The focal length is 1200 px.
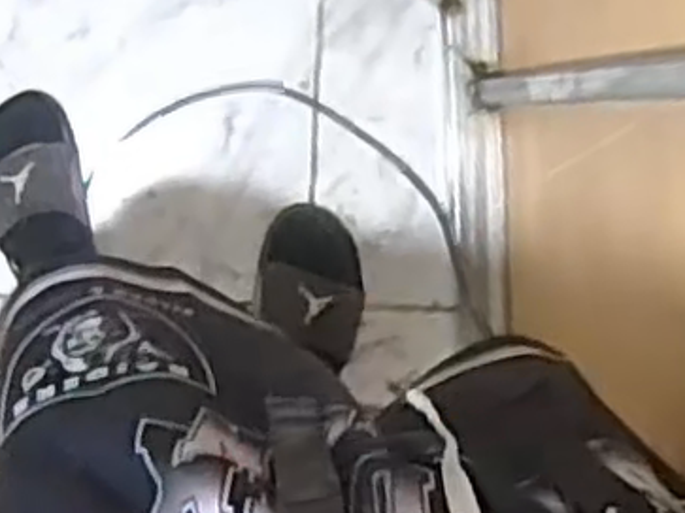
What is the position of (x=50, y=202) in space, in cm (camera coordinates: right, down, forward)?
(-28.6, -5.3, 115.2)

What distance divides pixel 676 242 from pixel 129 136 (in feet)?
1.97

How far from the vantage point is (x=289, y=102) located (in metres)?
1.21

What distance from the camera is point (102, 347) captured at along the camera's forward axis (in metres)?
0.63

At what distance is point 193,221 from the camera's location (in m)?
1.21

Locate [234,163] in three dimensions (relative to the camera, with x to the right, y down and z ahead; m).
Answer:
(-0.108, -0.094, 1.207)

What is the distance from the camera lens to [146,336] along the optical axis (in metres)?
0.64

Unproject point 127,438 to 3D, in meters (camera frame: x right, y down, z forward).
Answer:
(-0.094, 0.080, 0.520)

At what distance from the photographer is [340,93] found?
1.21 meters

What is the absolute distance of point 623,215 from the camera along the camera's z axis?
854mm

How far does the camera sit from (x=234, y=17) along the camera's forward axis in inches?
47.04

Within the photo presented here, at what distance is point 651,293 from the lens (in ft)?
2.64

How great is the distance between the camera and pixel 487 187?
1206 mm
